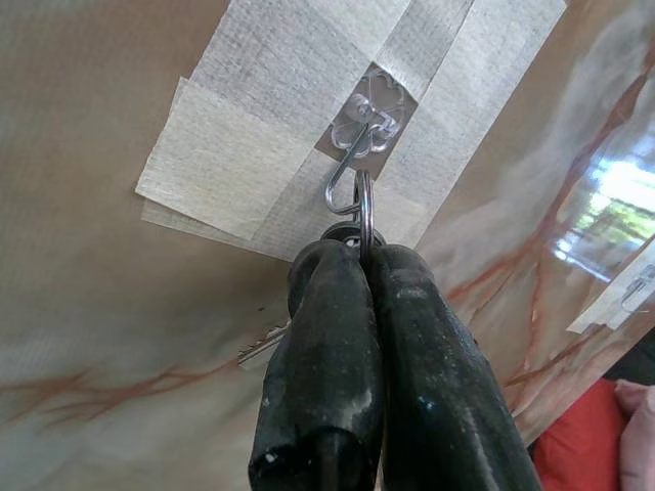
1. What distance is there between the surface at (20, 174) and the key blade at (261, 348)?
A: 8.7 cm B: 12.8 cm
A
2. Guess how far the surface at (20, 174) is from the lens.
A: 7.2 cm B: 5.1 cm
A
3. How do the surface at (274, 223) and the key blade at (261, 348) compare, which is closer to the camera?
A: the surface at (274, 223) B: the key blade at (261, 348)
A
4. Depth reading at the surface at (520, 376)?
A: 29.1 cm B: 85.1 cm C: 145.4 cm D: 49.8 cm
A
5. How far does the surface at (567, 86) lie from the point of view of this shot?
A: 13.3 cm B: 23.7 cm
A
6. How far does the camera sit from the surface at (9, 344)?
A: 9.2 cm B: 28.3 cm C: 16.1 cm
A
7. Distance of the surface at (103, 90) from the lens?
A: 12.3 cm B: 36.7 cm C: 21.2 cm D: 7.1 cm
D
